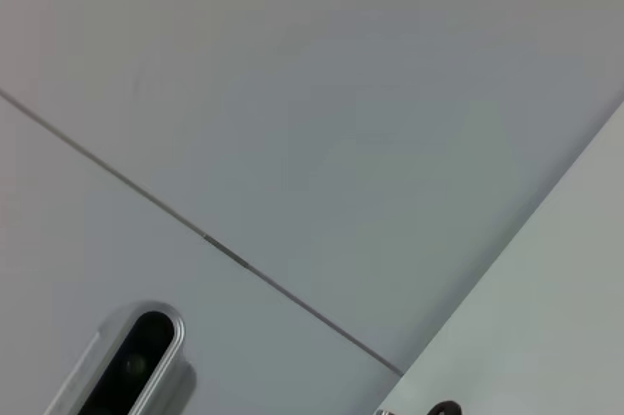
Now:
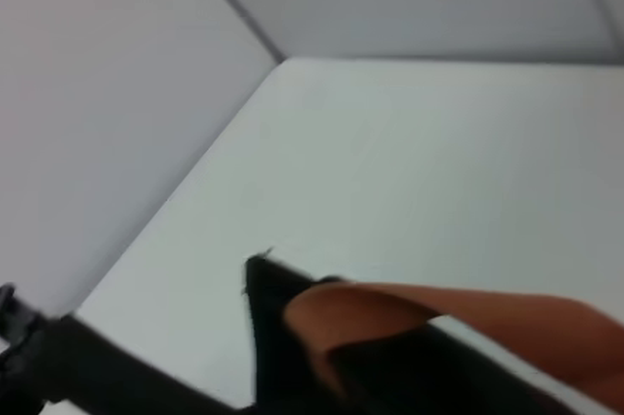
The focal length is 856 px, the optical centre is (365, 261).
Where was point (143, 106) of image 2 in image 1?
[537, 79]
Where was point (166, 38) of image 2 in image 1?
[564, 0]
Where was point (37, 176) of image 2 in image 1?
[428, 160]
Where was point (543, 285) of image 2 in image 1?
out of view
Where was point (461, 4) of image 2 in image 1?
out of view
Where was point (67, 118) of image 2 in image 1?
[458, 98]
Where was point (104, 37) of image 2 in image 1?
[498, 6]
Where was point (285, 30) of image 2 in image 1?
out of view
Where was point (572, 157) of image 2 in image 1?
out of view
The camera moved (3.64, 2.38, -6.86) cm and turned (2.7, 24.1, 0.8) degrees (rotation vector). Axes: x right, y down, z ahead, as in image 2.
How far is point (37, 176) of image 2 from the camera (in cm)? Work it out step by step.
Same point in image 1: (428, 160)
Lens distortion: small
Without the rotation = (428, 160) rotated by (-2.7, -24.1, -0.8) degrees = (55, 198)
Parallax in y = 198 - 176 = 22 px
Pixels from centre = 198 - 261 = -63 px
Depth = (focal length × move down - pixels from centre × move ahead) / parallax = (856 × 2.38 - (-63) × (-6.86)) / 22 = (2037.28 - 432.18) / 22 = 1605.1 / 22 = 73.0 cm
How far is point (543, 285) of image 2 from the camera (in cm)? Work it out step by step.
Same point in image 1: out of view, so can't triangulate
Depth by eye ≈ 47.5 cm
